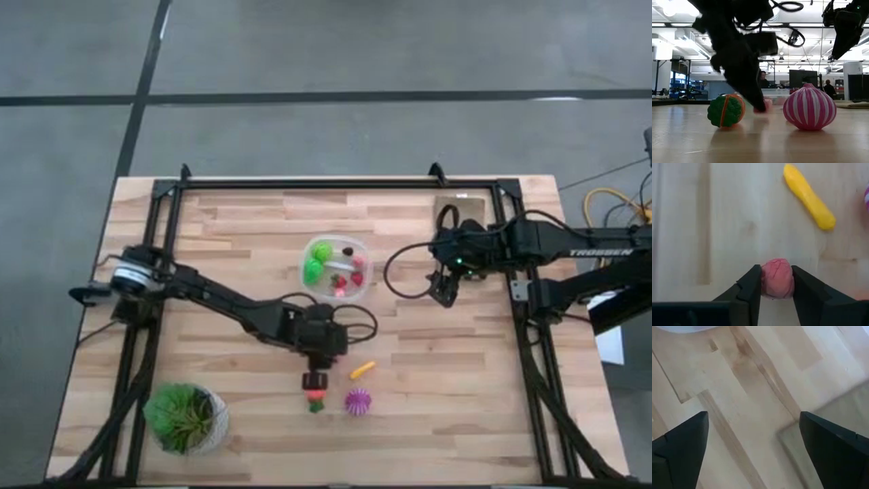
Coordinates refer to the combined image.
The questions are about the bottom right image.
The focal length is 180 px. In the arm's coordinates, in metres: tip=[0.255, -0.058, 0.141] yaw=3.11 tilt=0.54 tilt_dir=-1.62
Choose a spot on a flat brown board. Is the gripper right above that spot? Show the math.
Flat brown board: pixel (866, 400)
Going straight down, the gripper lands at: (748, 421)
Offset right in the image ~ 0.176 m
Offset up in the image ~ 0.032 m
Image right, in the arm's axes = (cos(yaw), sin(yaw)) = (cos(3.11), sin(3.11)) = (-1.000, 0.032)
Image up, in the arm's axes = (-sin(yaw), cos(yaw)) = (-0.032, -1.000)
Move = offset right * image right + offset up * image up = 0.176 * (-1.000, 0.032) + 0.032 * (-0.032, -1.000) = (-0.177, -0.026) m
Target = tip + move = (0.255, -0.058) + (-0.177, -0.026) = (0.078, -0.084) m
Distance to move = sqrt((-0.177)**2 + (-0.026)**2) = 0.179 m
Lined up (within 0.02 m)? 0.179 >= 0.02, so no
